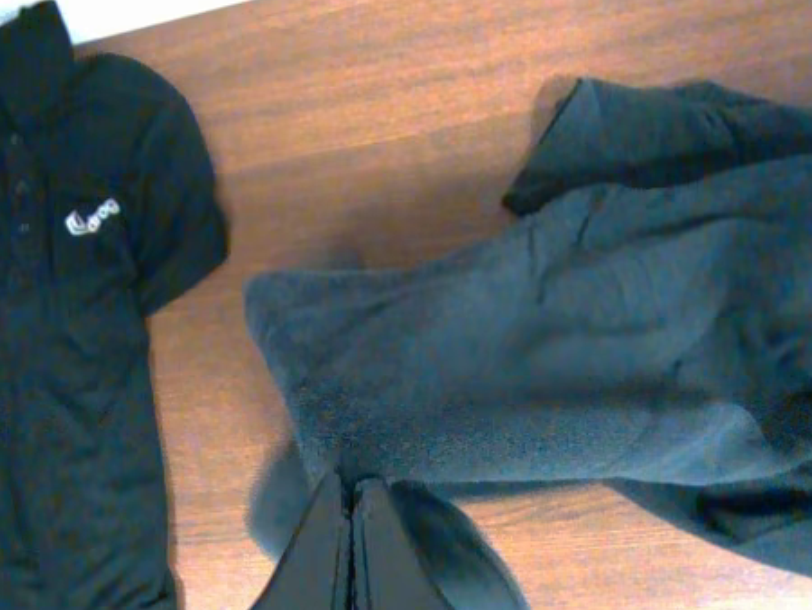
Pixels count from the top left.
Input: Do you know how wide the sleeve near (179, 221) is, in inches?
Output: Looks like 2.4 inches.
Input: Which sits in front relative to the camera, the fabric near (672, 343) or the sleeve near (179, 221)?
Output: The fabric is closer to the camera.
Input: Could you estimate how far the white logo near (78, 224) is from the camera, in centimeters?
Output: About 44.7 centimeters.
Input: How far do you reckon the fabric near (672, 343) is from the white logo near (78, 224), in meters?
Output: roughly 0.420 meters
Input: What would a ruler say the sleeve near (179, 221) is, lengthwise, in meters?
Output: Roughly 0.160 meters at its longest.
